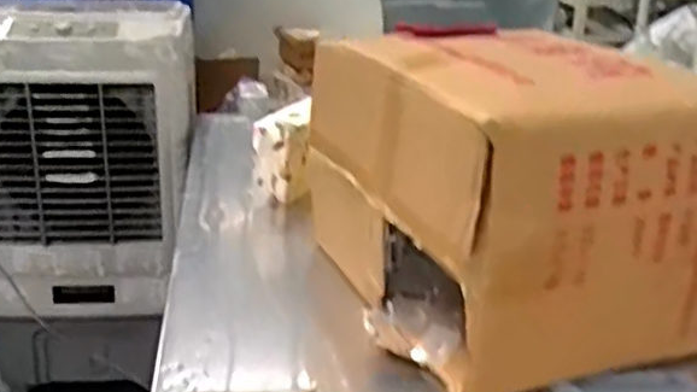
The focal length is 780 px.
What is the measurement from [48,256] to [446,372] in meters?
1.384

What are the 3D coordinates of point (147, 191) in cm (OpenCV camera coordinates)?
(-54.1, -1.3, 207.9)

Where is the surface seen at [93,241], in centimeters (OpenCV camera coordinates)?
(-68.5, 12.3, 206.7)

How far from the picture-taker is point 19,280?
2046mm

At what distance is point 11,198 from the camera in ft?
6.632

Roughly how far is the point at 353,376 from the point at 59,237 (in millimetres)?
1253

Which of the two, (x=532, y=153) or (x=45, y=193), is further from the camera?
(x=45, y=193)

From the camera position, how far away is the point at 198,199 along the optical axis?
1.733 meters

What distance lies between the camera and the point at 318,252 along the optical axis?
1.355m

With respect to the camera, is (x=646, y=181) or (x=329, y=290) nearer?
(x=646, y=181)

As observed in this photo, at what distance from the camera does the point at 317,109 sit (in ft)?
4.214

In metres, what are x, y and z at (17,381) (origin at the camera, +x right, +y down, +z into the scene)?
(-0.978, 0.549, 2.260)

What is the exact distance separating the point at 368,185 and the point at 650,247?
39.4 centimetres

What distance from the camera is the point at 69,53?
1.899 meters

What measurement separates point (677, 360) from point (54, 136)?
5.087 ft

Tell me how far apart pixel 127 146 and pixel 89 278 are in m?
0.391

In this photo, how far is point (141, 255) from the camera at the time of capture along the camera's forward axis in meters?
2.108

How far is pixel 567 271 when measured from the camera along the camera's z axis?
37.22 inches

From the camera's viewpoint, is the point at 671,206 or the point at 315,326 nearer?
the point at 671,206

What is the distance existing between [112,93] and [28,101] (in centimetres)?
20.6

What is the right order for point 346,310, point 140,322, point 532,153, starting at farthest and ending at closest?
1. point 140,322
2. point 346,310
3. point 532,153

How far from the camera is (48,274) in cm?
207.3

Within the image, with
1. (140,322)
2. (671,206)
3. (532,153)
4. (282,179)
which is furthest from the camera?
(140,322)
